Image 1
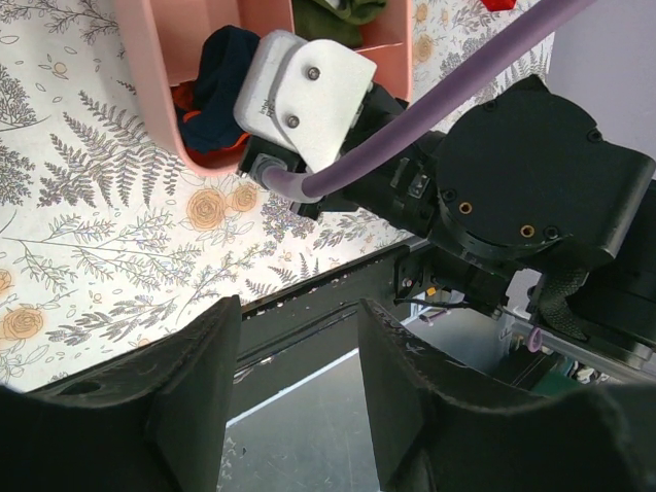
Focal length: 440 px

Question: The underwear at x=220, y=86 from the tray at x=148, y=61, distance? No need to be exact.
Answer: 5 cm

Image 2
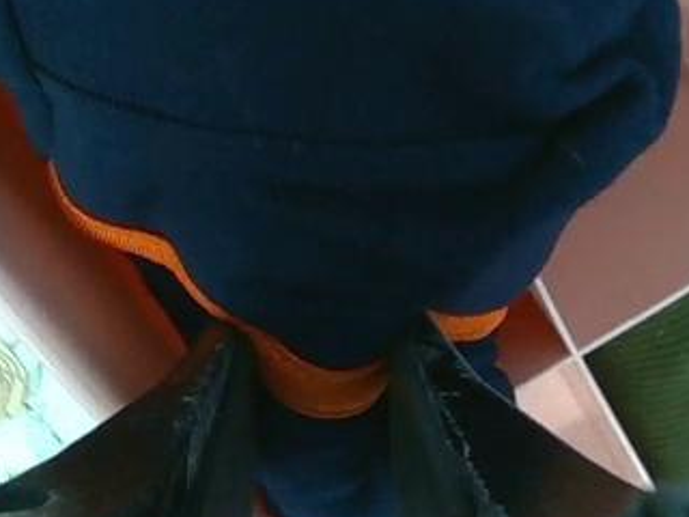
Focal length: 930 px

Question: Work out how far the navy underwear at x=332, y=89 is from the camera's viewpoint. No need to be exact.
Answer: 10 cm

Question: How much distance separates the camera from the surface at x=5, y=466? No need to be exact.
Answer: 23 cm

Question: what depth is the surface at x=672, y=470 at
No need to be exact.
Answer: 21 cm

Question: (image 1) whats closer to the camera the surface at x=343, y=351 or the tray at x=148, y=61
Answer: The tray at x=148, y=61

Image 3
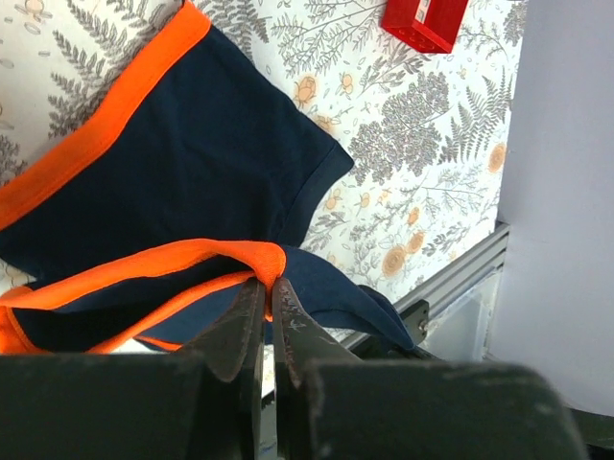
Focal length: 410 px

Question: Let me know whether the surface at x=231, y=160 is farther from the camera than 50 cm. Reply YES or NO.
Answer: NO

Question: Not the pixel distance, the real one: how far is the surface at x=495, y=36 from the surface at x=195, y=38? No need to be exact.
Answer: 37 cm

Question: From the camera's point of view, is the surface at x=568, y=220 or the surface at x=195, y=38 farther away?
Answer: The surface at x=568, y=220

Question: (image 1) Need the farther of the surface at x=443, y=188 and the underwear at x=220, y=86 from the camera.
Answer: The underwear at x=220, y=86

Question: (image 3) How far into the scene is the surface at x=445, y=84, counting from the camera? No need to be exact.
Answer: 44 cm

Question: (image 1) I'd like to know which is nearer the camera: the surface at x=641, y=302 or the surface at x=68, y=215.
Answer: The surface at x=641, y=302

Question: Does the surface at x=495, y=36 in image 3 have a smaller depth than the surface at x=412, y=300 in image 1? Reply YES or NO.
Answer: YES

